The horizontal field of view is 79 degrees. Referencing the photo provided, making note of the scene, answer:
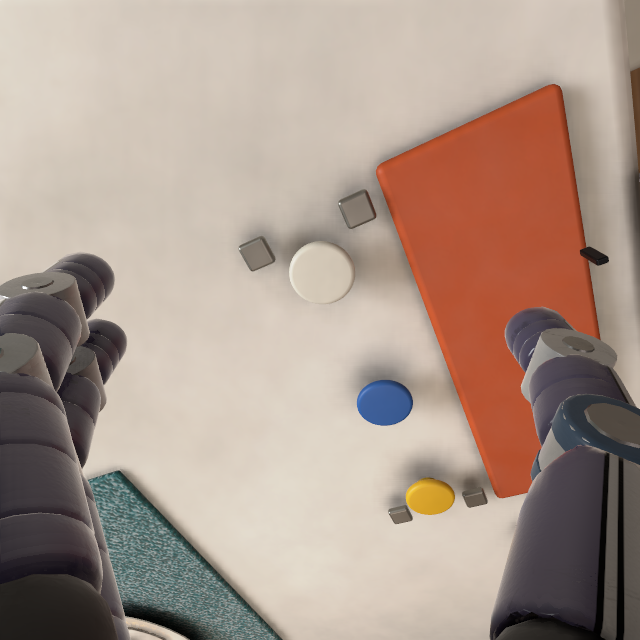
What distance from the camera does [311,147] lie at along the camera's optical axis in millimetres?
268

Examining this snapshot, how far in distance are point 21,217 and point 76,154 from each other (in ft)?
0.24

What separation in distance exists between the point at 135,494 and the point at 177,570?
5.87 inches

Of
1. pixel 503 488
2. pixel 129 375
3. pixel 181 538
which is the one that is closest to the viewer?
pixel 129 375

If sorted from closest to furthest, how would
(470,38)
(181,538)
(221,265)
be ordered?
(470,38) < (221,265) < (181,538)

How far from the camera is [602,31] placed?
0.23m

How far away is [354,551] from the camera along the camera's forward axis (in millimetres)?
484

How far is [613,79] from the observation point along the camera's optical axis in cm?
24.1

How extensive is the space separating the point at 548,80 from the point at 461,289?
141 mm

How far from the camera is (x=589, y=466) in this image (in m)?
0.07

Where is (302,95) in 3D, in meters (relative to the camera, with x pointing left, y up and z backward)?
(0.011, 0.146, -0.254)

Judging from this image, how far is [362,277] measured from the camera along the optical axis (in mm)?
311

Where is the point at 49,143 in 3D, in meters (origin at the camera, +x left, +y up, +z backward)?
(0.192, 0.125, -0.277)

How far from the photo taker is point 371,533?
46.5 cm

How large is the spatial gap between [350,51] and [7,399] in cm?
26.3

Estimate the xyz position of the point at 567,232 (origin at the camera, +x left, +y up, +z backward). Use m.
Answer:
(-0.173, 0.061, -0.273)

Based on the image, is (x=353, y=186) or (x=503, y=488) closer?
(x=353, y=186)

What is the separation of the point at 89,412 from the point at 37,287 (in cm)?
3.3

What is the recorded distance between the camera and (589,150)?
0.850 feet

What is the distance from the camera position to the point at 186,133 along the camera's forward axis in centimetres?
26.8

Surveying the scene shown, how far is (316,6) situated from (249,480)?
0.42 m

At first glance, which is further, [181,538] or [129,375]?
[181,538]

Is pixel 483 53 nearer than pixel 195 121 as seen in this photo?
Yes
